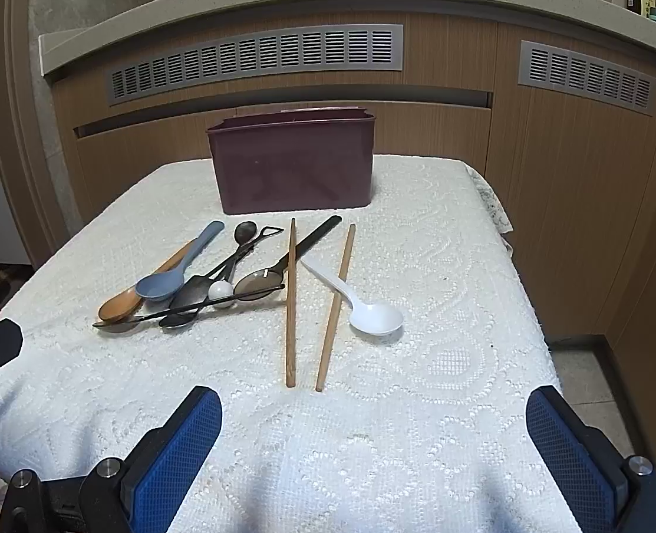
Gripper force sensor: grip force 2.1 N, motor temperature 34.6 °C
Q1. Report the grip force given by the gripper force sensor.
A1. 2.1 N

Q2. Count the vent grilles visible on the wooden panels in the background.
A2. Two vent grilles

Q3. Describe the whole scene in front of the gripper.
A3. A table with a white textured cloth holds a pile of spoons and other utensils, with wooden chopsticks and a white spoon to the right. A dark purple container stands behind them. Wooden panels with metal vents are in the background, and blue-padded gripper fingers show at the bottom.

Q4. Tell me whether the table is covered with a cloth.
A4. Yes, a white patterned cloth covers the table.

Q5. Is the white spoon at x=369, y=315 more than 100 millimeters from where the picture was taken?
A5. Yes.

